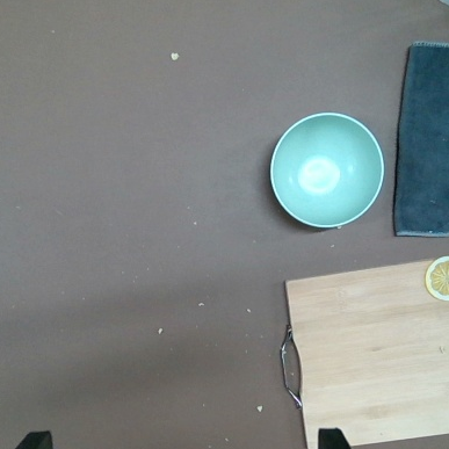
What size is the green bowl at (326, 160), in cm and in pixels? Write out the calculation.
Real size ≈ 13.4 cm
Opposite edges: (327, 113), (327, 226)
Apparent size = 226 - 113 = 113 px
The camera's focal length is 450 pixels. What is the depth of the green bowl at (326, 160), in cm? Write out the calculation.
Distance = focal length × real size / apparent size = 450 × 13.4 / 113 = 53.4 cm
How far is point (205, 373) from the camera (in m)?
0.609
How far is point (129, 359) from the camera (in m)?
0.609
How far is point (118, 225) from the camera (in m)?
0.591
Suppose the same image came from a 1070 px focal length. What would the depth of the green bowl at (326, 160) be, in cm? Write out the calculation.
Distance = focal length × real size / apparent size = 1070 × 13.4 / 113 = 126.9 cm
